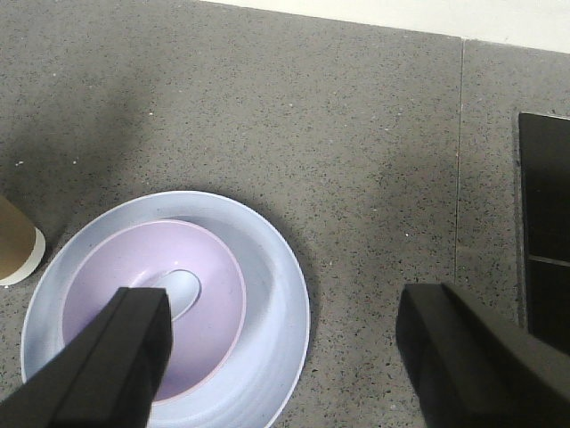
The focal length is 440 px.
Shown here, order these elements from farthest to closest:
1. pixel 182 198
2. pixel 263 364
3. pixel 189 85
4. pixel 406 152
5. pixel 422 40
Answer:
pixel 422 40 > pixel 189 85 > pixel 406 152 > pixel 182 198 > pixel 263 364

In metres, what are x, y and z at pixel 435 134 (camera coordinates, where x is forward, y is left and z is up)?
(0.472, -0.159, 0.070)

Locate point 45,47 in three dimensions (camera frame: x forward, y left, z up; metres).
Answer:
(0.527, 0.285, 0.181)

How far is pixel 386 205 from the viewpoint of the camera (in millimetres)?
431

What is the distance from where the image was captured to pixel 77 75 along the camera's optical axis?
19.97 inches

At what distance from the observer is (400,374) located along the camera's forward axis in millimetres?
361

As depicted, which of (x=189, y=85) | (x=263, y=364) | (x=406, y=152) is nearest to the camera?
(x=263, y=364)

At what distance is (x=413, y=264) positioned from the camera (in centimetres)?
40.4

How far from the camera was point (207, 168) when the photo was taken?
0.449m

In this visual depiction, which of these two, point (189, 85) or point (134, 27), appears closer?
point (189, 85)

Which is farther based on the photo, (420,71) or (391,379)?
(420,71)

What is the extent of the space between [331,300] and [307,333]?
5.1 cm

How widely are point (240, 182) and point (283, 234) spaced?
0.072 m

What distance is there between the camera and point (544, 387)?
7.2cm

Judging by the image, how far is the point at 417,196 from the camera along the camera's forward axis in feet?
1.431

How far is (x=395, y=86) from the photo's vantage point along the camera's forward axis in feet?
1.649

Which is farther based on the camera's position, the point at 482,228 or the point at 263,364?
the point at 482,228

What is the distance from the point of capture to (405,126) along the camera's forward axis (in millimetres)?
477

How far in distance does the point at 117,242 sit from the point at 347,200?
21.4 centimetres

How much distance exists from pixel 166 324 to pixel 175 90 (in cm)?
43.0

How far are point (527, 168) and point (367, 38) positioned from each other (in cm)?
23.7

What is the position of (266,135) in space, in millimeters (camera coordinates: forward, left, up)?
(469, 20, 69)

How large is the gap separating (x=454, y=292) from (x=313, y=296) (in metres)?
0.291
